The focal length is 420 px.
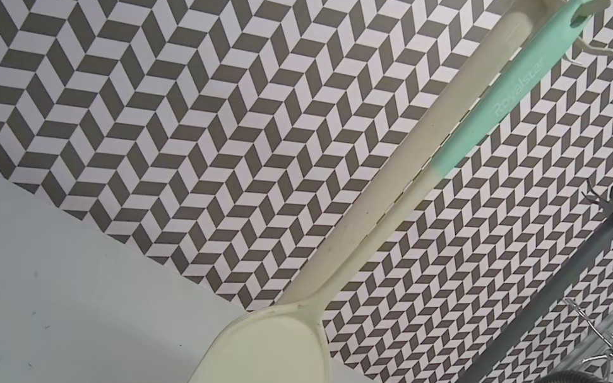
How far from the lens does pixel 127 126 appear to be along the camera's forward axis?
52.2cm

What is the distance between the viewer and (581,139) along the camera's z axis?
0.63m

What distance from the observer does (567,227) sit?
0.69 metres

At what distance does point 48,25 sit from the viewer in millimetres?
487

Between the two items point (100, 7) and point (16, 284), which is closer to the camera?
point (16, 284)

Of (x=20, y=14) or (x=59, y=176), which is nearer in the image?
(x=20, y=14)

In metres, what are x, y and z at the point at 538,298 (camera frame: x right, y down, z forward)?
(0.250, 0.107, 0.415)

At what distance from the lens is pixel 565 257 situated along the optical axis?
711mm

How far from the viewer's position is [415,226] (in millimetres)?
629

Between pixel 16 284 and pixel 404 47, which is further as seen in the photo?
pixel 404 47

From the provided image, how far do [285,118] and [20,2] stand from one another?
0.864 feet

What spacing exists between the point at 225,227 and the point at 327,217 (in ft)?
0.45

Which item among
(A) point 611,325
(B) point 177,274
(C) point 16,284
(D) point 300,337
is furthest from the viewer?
(A) point 611,325

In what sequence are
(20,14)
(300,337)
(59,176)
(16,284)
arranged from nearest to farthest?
(300,337) → (16,284) → (20,14) → (59,176)

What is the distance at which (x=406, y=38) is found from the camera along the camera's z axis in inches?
21.12

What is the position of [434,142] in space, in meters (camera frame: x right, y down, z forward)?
(0.077, -0.025, 0.247)

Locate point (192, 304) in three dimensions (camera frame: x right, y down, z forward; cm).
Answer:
(-13.8, 13.7, 54.2)

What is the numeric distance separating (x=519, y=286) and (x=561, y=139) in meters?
0.25

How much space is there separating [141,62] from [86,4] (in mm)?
62

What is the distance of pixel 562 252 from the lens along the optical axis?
27.72 inches

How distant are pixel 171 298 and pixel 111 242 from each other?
0.09m

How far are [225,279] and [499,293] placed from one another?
470 mm

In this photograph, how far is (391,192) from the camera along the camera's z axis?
25.2 centimetres
